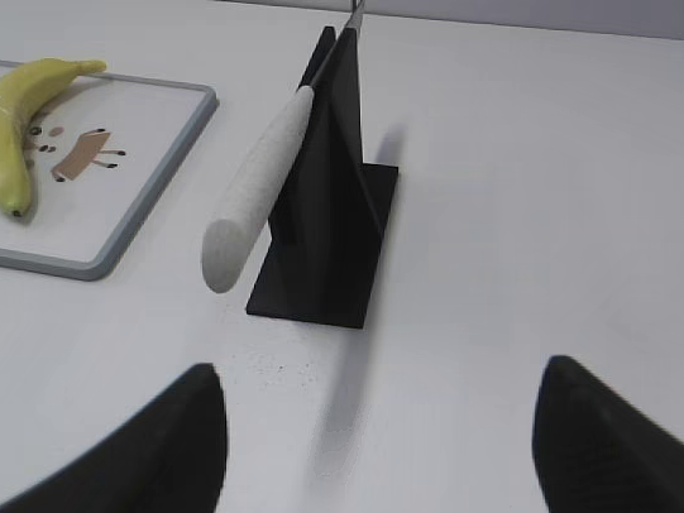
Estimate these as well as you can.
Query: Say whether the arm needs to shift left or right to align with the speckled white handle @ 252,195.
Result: left
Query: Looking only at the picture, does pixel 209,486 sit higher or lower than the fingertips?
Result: lower
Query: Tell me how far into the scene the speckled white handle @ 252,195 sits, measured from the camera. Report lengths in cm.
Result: 26.8 centimeters
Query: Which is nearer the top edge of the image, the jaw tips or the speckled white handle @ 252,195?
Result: the speckled white handle @ 252,195
